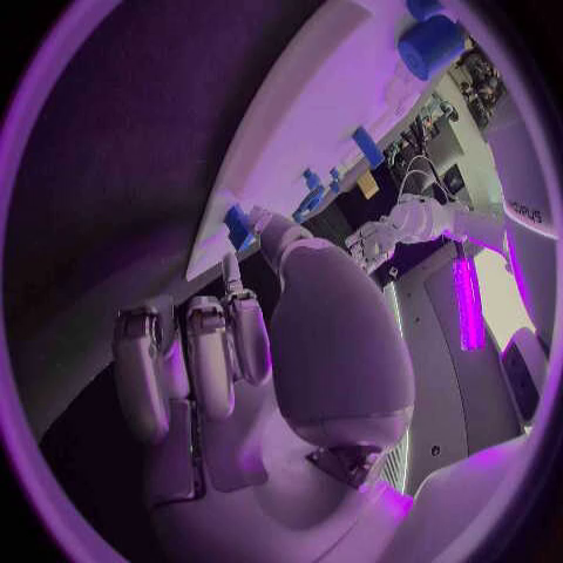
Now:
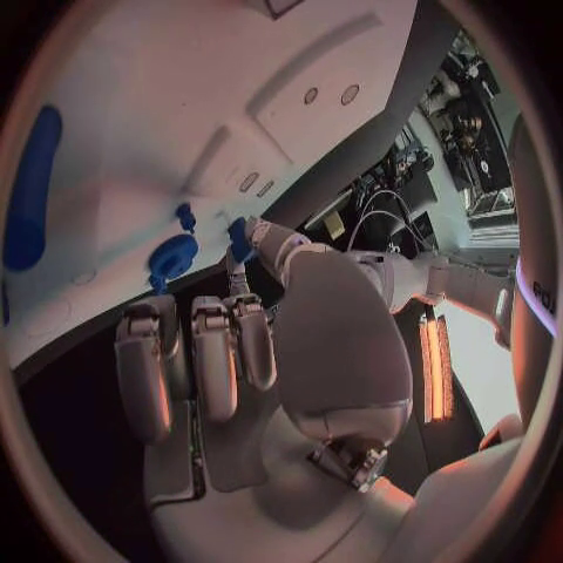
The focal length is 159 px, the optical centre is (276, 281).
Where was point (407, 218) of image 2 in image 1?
[436, 173]
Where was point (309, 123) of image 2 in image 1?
[381, 131]
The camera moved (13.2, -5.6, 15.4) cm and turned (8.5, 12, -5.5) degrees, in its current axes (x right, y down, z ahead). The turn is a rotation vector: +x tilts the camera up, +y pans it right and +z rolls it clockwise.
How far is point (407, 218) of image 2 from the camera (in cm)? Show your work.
Match in image 1: (436, 173)
Lens distortion: too large to triangulate
Depth: about 52.1 cm
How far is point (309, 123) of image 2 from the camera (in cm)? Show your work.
Match in image 1: (381, 131)
Lens distortion: too large to triangulate
Depth: about 11.4 cm
